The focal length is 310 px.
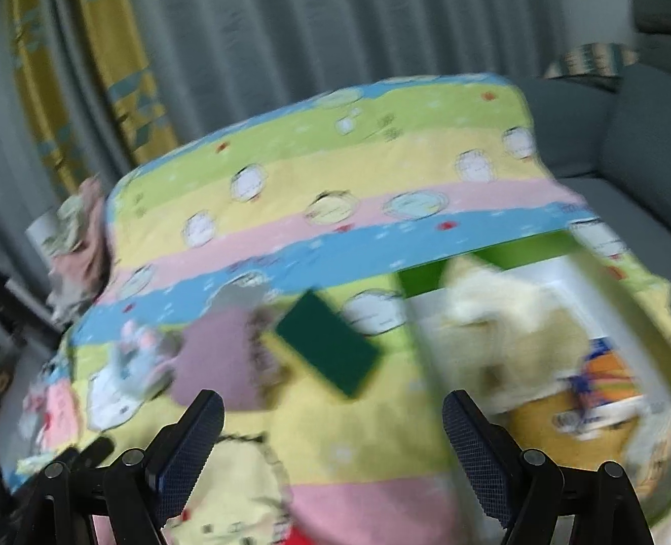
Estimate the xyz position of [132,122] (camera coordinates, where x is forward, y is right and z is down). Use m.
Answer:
(0.843, -0.706, -0.553)

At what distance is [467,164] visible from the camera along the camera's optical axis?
21.86 inches

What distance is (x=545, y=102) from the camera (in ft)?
1.734

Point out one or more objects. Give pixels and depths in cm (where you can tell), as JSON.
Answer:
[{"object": "cream plush", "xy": [499, 310], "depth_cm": 20.4}, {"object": "sponge", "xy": [331, 348], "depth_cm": 26.1}, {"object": "yellow plush", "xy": [564, 431], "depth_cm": 14.4}, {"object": "green box", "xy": [660, 361]}, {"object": "orange-blue packet", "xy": [610, 371]}, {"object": "grey sofa", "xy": [666, 128]}]

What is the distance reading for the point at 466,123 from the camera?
0.541m

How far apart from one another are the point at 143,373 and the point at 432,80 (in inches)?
29.34

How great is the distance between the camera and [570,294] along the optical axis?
27.5cm

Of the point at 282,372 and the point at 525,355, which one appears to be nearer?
the point at 525,355

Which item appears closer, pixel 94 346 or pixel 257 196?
pixel 94 346

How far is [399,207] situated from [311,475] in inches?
16.71

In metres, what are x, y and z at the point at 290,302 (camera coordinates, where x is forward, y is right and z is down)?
(0.402, -0.059, 0.038)

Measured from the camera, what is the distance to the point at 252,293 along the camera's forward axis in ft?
0.984

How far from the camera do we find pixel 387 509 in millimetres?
176

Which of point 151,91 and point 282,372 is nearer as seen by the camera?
point 282,372

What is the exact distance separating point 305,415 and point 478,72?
119.8 centimetres

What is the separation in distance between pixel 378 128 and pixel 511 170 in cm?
28.1

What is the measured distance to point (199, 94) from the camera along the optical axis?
2.723 ft

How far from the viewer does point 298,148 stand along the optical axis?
1.933ft
